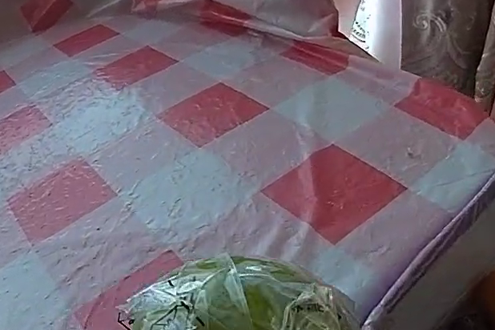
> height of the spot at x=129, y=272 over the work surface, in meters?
approximately 0.000 m
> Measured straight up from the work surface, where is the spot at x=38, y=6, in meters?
approximately 0.025 m
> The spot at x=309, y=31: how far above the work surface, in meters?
approximately 0.018 m
